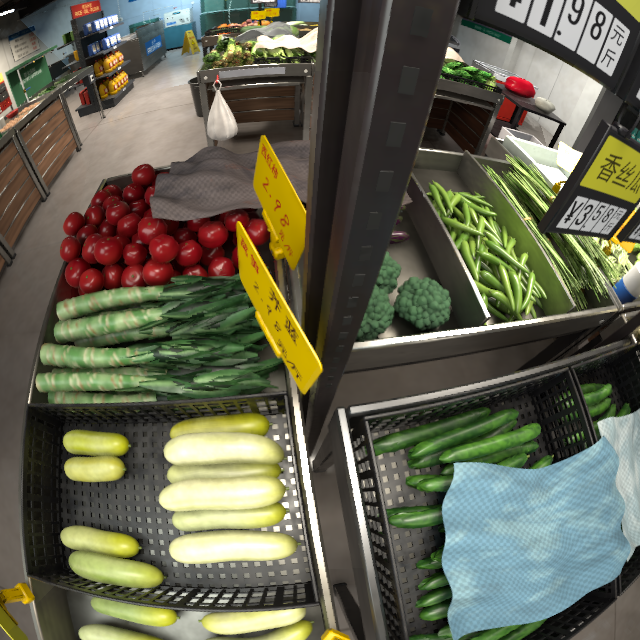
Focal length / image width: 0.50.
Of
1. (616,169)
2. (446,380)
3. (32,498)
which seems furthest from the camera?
(446,380)

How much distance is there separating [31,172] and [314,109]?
3.291 metres

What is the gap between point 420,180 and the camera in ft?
3.357

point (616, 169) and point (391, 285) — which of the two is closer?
point (616, 169)

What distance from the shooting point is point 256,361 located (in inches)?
25.59

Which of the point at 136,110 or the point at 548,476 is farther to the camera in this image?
the point at 136,110

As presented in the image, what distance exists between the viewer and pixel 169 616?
0.350m

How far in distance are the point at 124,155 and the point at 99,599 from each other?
3.390m

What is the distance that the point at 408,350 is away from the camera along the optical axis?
611mm

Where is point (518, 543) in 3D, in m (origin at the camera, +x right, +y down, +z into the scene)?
(0.341, 0.384, 0.373)

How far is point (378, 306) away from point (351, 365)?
130 mm

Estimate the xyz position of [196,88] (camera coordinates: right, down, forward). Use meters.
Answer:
(-1.295, -2.427, 2.531)

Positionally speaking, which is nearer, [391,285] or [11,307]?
[391,285]

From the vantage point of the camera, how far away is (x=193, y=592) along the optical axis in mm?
387

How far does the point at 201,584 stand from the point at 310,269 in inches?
23.88

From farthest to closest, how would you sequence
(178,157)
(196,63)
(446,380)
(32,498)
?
(196,63)
(178,157)
(446,380)
(32,498)

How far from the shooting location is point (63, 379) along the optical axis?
490 mm

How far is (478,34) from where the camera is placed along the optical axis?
4.713 meters

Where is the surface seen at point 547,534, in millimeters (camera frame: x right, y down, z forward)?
(422, 398, 385)

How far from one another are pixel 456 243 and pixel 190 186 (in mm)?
709

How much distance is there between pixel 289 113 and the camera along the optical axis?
261.8cm

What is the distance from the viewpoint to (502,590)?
1.076 ft

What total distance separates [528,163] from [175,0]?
9.791 metres
